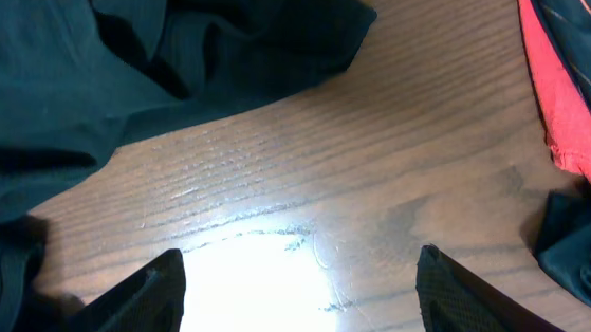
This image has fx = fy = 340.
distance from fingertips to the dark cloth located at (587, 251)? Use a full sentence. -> From the fingertips, the distance to the dark cloth located at (587, 251) comes to 194 mm.
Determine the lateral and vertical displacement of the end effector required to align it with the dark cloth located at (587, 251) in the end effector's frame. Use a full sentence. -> The sideways and vertical offset from the gripper's axis to the dark cloth located at (587, 251) is 164 mm right and 62 mm down.
